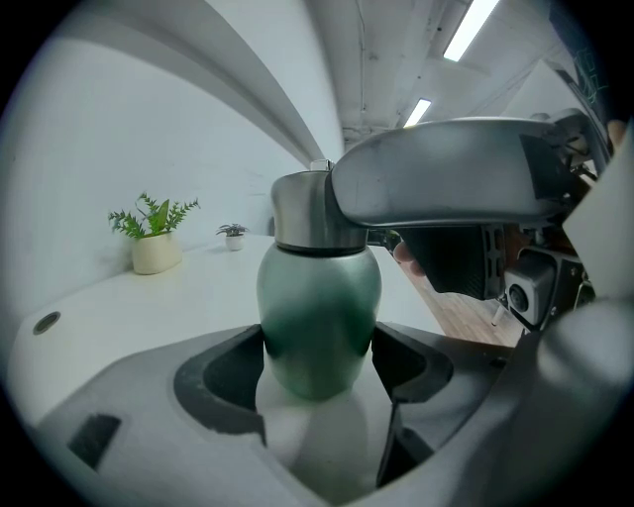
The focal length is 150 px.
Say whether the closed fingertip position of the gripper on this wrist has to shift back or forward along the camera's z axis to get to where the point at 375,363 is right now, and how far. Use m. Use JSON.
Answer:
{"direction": "back", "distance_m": 0.036}

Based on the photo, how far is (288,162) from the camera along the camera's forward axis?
3.430ft

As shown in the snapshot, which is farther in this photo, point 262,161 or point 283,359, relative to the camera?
point 262,161

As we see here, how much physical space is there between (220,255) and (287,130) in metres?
1.05

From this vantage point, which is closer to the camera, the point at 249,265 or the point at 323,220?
the point at 323,220

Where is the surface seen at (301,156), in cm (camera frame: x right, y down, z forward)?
(-13.0, -90.4, 126.7)

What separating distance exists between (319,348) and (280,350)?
0.071 ft

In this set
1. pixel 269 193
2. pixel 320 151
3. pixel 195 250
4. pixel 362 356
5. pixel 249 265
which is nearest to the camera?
pixel 362 356

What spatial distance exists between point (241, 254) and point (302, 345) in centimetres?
38.5

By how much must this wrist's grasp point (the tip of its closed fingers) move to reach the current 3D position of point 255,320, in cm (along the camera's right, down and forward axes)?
(-8.1, 2.8, 5.5)

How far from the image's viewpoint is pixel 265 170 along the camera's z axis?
0.79 metres

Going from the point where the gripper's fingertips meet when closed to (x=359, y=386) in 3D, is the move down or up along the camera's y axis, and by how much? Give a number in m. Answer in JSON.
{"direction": "down", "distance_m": 0.051}

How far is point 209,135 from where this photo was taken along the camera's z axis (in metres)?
0.39

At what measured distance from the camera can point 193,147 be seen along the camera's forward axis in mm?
346

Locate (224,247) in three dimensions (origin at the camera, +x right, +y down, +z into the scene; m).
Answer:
(-0.301, -0.019, 0.451)

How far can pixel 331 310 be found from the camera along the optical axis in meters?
0.06

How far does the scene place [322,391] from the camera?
0.230 feet

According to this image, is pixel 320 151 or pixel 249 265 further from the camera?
pixel 320 151

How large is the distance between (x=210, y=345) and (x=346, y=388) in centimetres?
8.8

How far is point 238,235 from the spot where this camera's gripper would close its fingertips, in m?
0.40

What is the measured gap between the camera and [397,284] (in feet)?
0.82

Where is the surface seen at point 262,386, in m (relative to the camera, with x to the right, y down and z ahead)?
(-0.040, 0.101, 0.086)

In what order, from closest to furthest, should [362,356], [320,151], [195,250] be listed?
[362,356] < [195,250] < [320,151]

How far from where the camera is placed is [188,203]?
1.265 ft

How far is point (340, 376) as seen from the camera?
0.07 meters

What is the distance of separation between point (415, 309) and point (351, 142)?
488.9cm

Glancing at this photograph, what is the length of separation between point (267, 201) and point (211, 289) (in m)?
0.76
